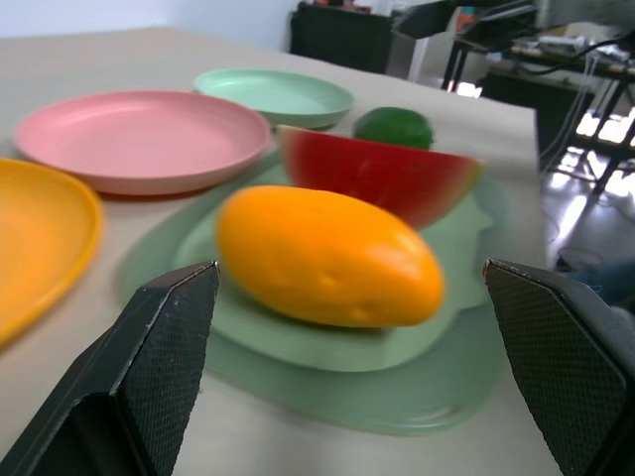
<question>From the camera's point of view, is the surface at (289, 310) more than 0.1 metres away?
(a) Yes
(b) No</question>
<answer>(a) Yes</answer>
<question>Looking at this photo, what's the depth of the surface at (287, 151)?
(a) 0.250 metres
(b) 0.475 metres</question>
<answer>(a) 0.250 metres</answer>
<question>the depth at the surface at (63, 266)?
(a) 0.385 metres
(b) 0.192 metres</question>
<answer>(b) 0.192 metres</answer>
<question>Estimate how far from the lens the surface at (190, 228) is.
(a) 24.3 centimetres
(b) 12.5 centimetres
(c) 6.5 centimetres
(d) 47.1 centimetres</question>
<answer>(a) 24.3 centimetres</answer>
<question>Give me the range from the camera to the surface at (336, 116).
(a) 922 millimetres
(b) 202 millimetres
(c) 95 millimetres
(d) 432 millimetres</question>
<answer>(d) 432 millimetres</answer>
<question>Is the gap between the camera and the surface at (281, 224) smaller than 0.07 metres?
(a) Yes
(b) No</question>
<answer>(b) No</answer>
